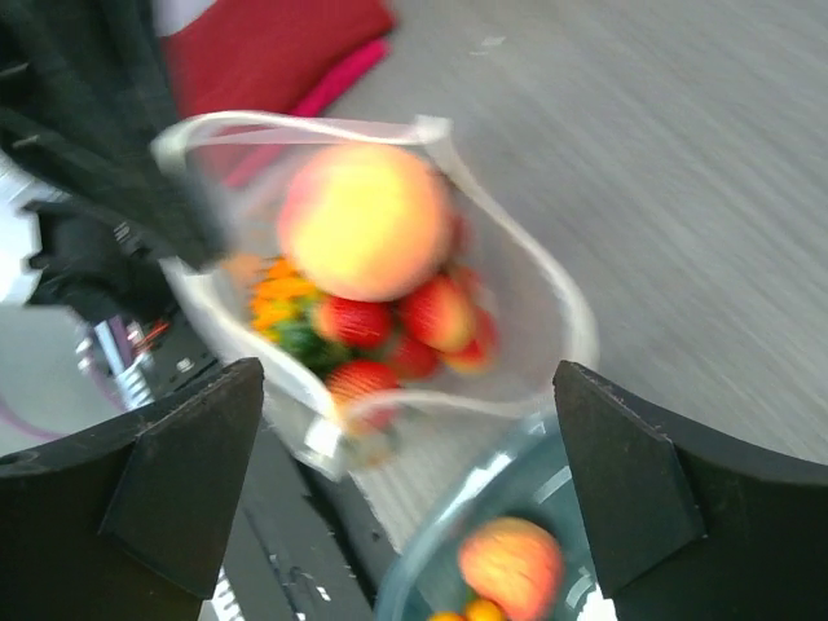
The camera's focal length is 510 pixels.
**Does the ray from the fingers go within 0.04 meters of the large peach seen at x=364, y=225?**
yes

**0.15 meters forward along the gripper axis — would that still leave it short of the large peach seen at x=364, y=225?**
no

